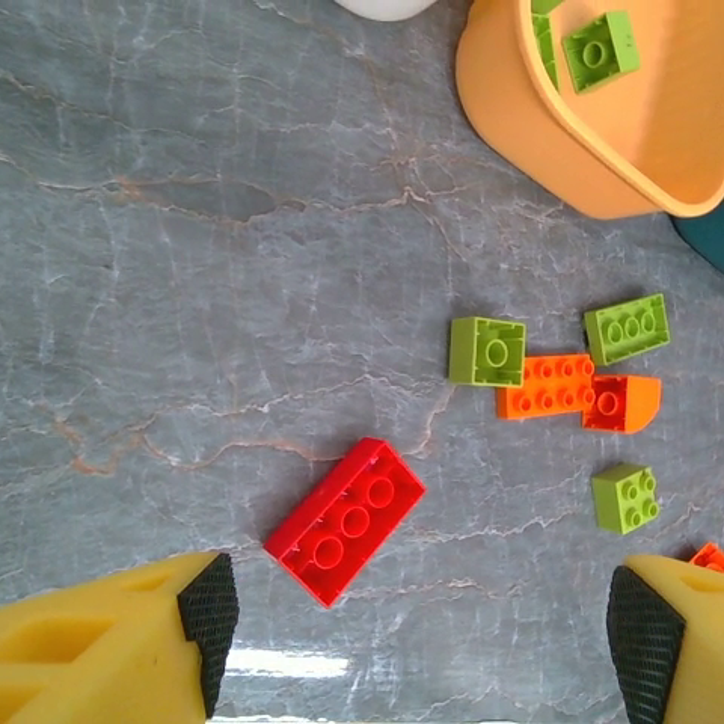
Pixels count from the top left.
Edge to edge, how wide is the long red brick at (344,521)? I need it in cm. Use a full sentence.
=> The width of the long red brick at (344,521) is 3.6 centimetres.
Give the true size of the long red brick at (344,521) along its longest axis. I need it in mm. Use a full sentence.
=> The true length of the long red brick at (344,521), not its pixel size, is 63 millimetres.
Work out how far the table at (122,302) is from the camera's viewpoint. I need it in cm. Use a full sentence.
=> In camera coordinates, the table at (122,302) has a depth of 21.6 centimetres.
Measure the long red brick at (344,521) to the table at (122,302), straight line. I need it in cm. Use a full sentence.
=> The segment joining the long red brick at (344,521) and the table at (122,302) has a length of 12.0 centimetres.
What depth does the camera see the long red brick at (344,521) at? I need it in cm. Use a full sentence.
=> The long red brick at (344,521) sits 24.4 centimetres from the camera.
